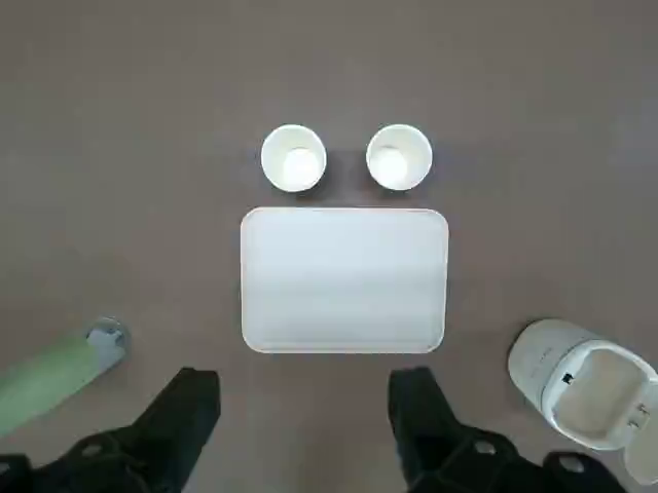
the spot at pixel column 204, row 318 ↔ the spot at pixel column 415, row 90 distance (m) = 0.463
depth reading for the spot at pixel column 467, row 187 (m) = 0.588
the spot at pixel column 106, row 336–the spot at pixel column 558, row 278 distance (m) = 0.680
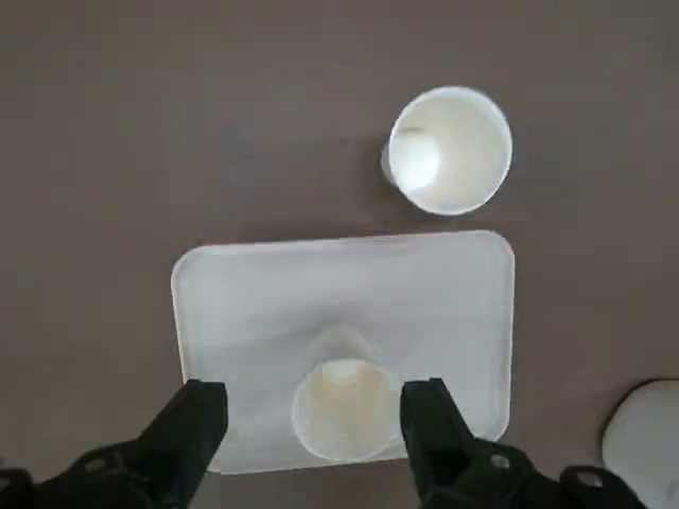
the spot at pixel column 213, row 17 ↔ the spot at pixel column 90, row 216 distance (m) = 0.194
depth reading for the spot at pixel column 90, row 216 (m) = 0.345
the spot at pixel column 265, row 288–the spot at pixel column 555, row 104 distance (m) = 0.305
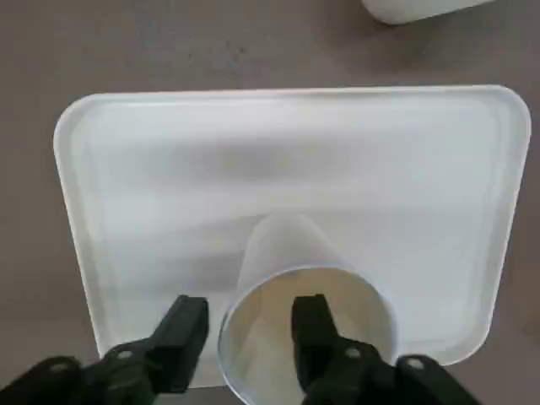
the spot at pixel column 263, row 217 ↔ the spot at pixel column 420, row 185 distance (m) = 0.113
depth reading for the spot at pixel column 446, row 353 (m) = 0.273
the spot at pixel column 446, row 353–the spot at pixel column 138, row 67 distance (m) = 0.319
